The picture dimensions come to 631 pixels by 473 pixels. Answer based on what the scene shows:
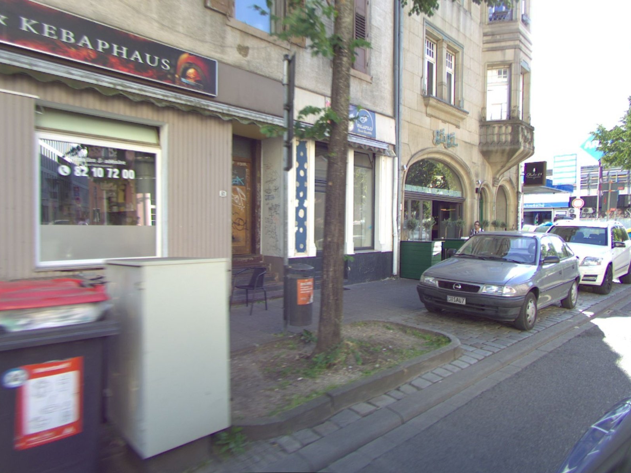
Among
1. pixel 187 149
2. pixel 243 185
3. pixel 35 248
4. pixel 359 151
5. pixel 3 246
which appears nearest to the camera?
pixel 3 246

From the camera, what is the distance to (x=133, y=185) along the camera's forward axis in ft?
22.6

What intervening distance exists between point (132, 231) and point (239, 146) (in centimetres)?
328

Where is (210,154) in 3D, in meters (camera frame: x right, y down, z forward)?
(-1.88, -1.41, 6.84)

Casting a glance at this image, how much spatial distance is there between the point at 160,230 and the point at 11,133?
2.44 m

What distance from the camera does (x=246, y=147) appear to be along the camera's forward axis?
8.72 metres

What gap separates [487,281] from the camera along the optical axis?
580 centimetres

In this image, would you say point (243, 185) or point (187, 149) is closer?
point (187, 149)

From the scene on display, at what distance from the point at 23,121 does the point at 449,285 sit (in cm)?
643

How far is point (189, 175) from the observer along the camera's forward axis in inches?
259

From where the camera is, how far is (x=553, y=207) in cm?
4427

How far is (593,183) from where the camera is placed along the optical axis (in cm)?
4119

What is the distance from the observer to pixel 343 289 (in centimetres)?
873

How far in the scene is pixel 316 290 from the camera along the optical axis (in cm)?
854

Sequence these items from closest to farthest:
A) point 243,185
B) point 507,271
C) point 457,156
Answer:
1. point 507,271
2. point 243,185
3. point 457,156

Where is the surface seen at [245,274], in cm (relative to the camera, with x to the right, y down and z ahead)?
(-142, 74, 780)

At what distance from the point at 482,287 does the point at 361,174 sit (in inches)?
231

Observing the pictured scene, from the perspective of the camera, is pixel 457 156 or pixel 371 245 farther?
pixel 457 156

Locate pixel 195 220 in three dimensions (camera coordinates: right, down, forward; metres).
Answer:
(-2.09, -0.26, 6.68)

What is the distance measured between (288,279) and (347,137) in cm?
182

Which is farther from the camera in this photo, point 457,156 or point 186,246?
point 457,156

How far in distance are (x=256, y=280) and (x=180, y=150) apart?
252cm

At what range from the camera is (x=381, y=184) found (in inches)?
417
